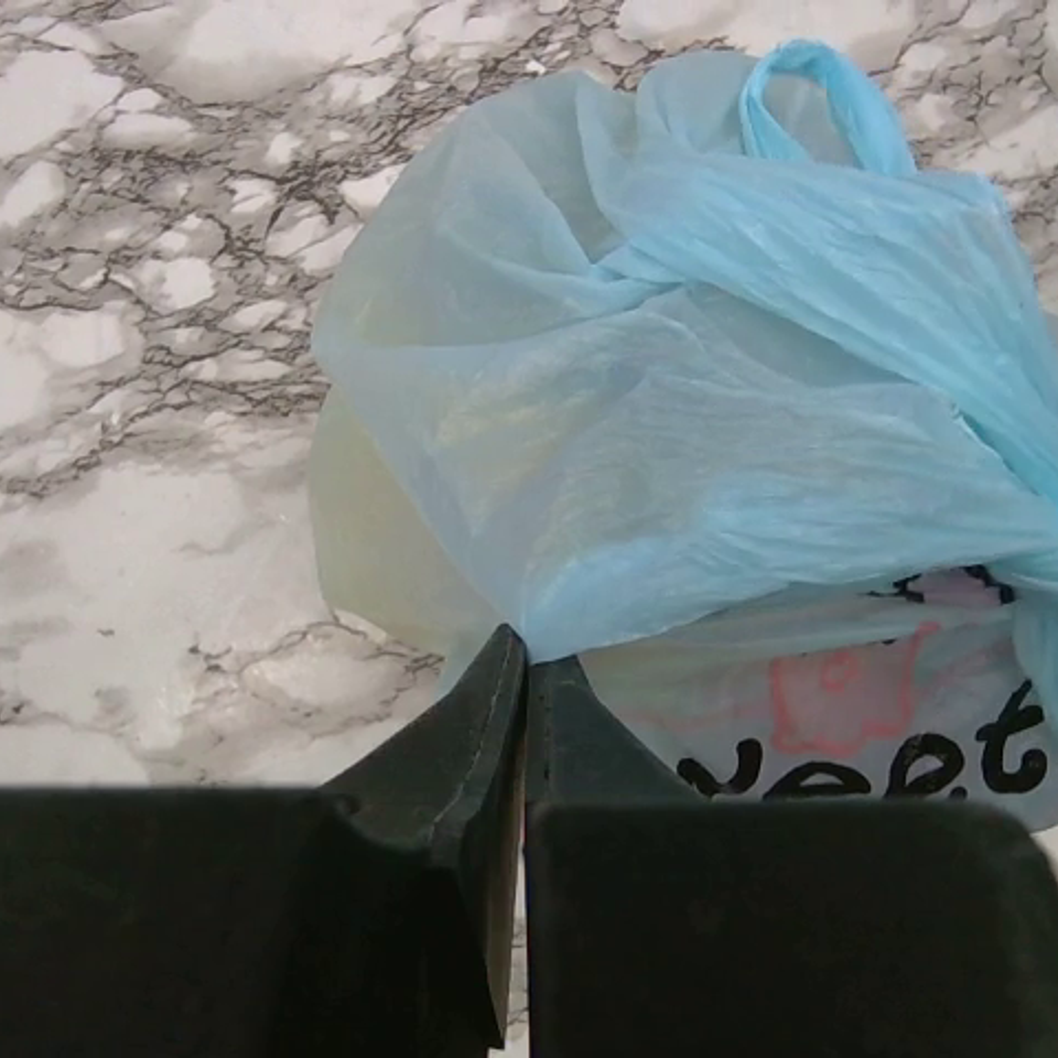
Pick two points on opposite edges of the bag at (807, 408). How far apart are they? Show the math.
True span: about 14.2 cm
Endpoints: (766, 743), (850, 68)
Span in the image = sqrt((850 - 766)^2 + (743 - 68)^2) = 680 px
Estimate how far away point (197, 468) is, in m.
0.331
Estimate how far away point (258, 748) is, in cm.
31.8
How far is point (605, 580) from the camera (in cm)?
12.4
